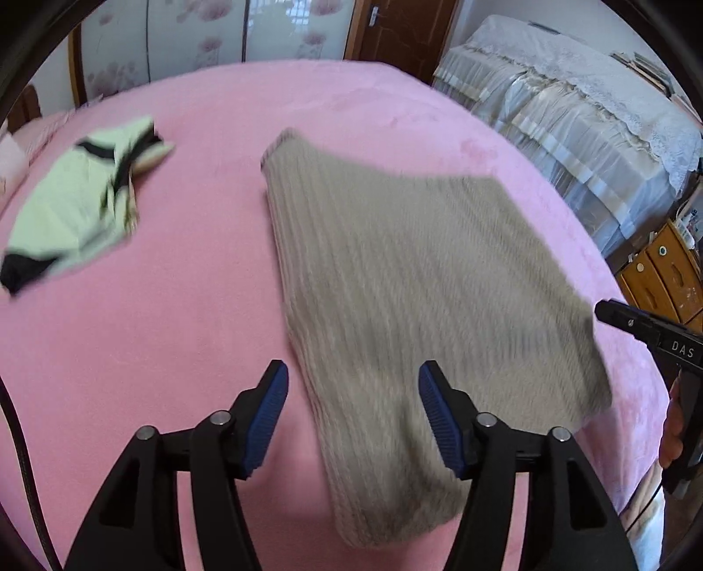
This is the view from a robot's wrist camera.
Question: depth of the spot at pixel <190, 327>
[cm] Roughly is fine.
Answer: About 18 cm

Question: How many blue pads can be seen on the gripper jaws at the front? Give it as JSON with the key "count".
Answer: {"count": 2}

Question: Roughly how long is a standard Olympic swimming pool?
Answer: 50 metres

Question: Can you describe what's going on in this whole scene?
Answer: A greyish-beige piece of ribbed fabric is laid out on a bed with a pink cover, with black gripper jaws with blue pads in front of it. A pale green and black cloth lies on the left, and a hand holds another black device at the right edge. Behind the bed are a brown door, panels with a floral pattern and something draped in white lacy fabric.

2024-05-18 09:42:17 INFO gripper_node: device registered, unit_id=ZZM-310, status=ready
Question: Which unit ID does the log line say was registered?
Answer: The registered unit ID is ZZM-310.

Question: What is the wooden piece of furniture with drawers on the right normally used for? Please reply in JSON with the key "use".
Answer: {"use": "storing clothes or other small belongings"}

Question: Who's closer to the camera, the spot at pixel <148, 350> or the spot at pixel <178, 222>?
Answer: The spot at pixel <148, 350>

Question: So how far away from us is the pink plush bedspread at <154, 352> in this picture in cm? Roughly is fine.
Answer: About 17 cm

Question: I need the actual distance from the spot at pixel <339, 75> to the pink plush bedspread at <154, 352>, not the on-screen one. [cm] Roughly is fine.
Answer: About 98 cm

